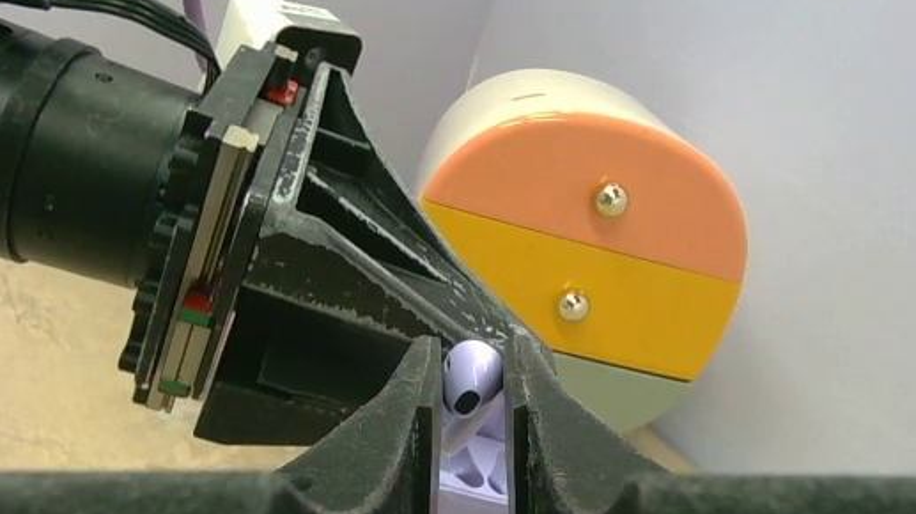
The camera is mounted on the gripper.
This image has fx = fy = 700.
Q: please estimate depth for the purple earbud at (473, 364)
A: It's roughly 0.141 m from the lens.
